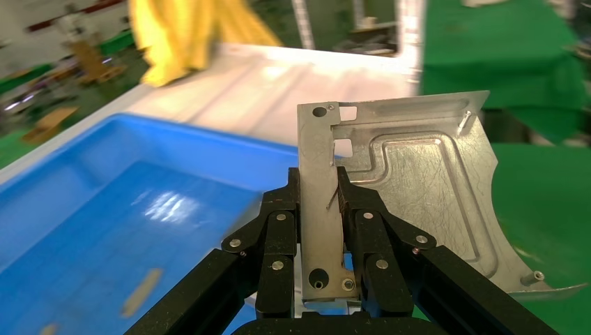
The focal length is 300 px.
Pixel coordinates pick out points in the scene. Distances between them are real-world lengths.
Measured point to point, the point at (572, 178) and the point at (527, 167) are seven centimetres apart.
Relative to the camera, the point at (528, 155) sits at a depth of sixty-six centimetres.
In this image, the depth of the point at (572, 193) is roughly fifty-six centimetres.
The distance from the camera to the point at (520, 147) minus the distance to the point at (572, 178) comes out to ten centimetres.
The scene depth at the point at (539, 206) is fifty-six centimetres.
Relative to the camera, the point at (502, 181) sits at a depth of sixty-two centimetres.
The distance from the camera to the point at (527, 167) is sixty-four centimetres.
